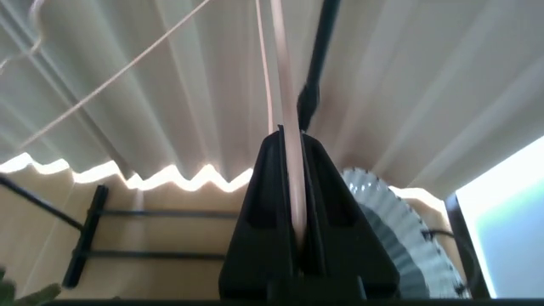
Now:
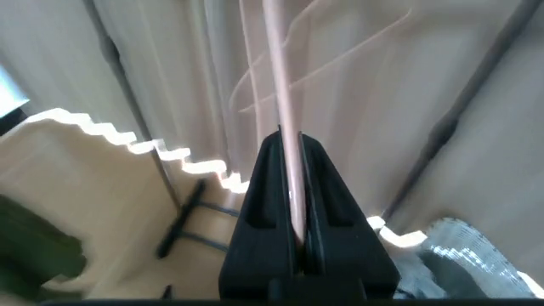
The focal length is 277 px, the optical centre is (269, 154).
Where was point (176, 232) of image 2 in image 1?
[84, 254]
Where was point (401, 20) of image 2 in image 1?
out of view
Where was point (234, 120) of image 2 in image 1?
[109, 116]
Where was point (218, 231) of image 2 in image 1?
[133, 239]
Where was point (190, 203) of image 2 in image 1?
[93, 217]
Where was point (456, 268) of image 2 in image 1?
[367, 213]
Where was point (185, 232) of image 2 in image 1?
[95, 251]
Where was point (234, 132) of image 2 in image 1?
[116, 128]
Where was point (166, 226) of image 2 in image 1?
[69, 251]
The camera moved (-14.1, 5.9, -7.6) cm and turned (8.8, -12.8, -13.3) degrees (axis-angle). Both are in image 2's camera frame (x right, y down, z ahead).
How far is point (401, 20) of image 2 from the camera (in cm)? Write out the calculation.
Same point in image 1: out of view, so can't triangulate
Depth by eye ~ 61.3 cm
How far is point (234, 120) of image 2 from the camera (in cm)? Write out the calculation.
Same point in image 1: (109, 116)
Lens distortion: small
Without the rotation = (109, 116) rotated by (-8.8, 12.8, 13.3) degrees = (191, 135)
Disparity in x = 191 - 234 = -43 px
Pixels from centre = 191 - 269 = -78 px
Depth = (focal length * move right - pixels from centre * move ahead) / disparity = (277 * (-14.1) - (-78) * (-7.6)) / (-43) = (-3905.7 - 592.8) / (-43) = -4498.5 / (-43) = 104.6 cm
